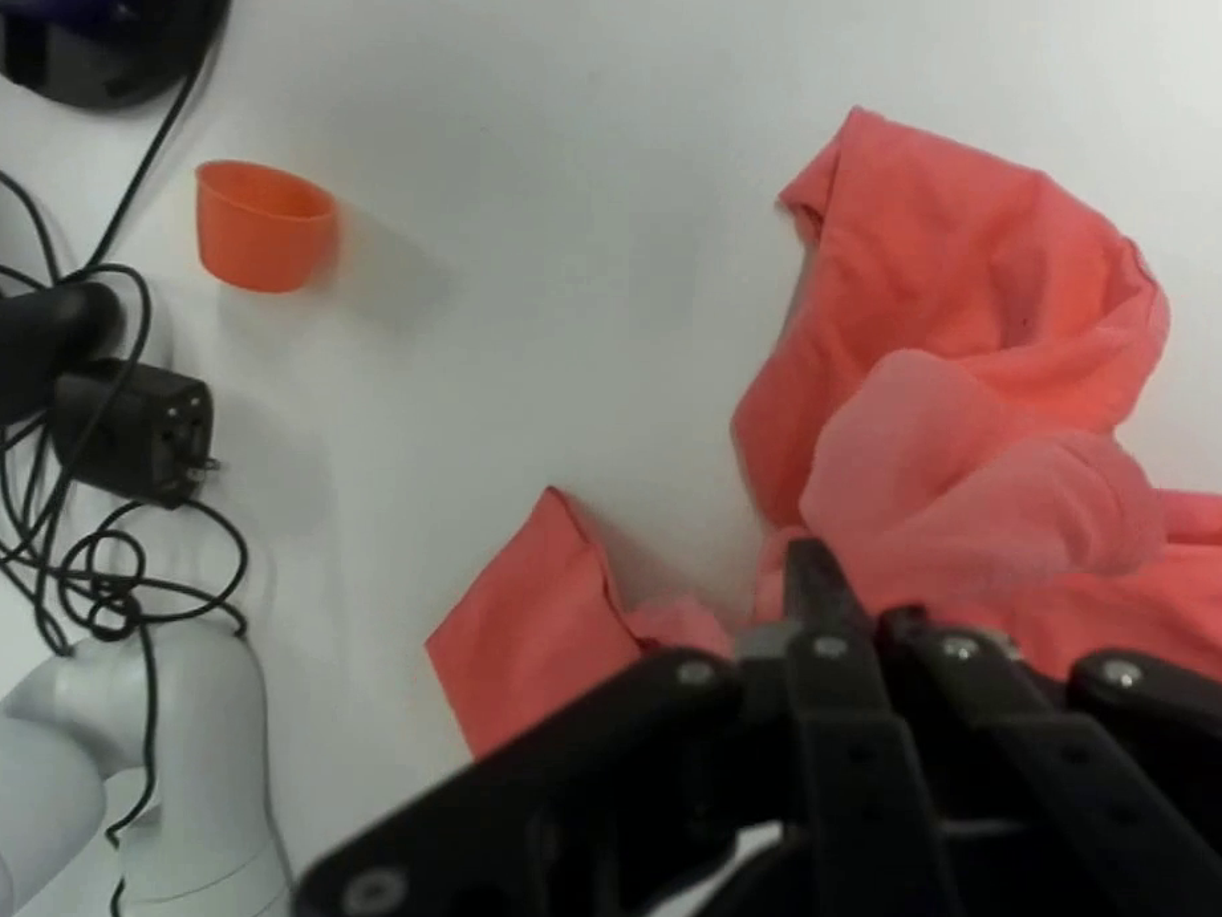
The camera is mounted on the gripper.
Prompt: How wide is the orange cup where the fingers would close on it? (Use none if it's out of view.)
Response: 6.2 centimetres

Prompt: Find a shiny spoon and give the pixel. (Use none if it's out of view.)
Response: none

